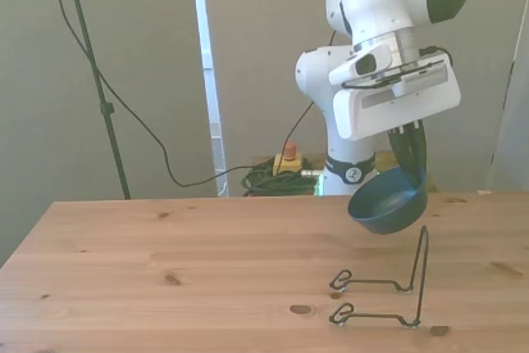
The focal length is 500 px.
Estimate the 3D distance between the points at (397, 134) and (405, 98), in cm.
5.1
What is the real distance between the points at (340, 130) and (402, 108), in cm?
9.6
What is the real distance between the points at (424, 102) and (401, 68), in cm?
6.4
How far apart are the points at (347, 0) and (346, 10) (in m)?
0.014
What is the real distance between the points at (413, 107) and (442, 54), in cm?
10.0
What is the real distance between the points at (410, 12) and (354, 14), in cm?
10.8
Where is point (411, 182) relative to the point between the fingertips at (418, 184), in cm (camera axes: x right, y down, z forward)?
-1.0, -0.2, -0.2
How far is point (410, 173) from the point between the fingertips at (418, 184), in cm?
2.4
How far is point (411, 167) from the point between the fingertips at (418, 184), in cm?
3.4
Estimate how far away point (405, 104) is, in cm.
71.9
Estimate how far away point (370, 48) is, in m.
0.684
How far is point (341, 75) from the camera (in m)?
0.684
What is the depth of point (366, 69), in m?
0.676
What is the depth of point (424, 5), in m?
0.729
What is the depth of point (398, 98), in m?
0.714
